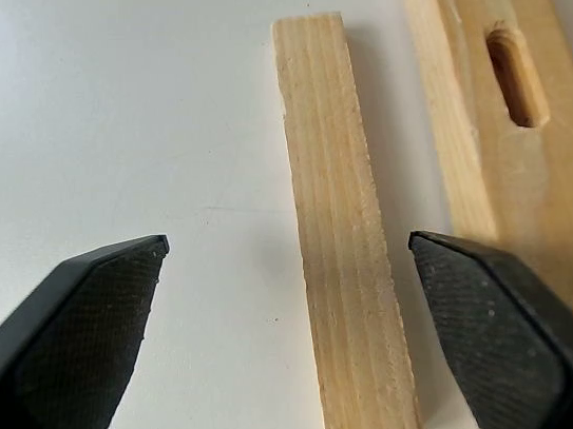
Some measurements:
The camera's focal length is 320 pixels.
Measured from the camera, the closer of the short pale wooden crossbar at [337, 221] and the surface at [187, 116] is the short pale wooden crossbar at [337, 221].
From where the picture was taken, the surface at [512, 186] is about 10 cm away.
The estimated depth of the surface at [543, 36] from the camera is 11 cm.
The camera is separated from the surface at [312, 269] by 11 cm.
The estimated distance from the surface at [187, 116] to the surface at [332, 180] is 7 cm.
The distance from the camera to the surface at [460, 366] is 7 cm.
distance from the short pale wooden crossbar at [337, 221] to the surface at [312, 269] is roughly 2 cm
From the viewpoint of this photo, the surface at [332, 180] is 11 cm away.
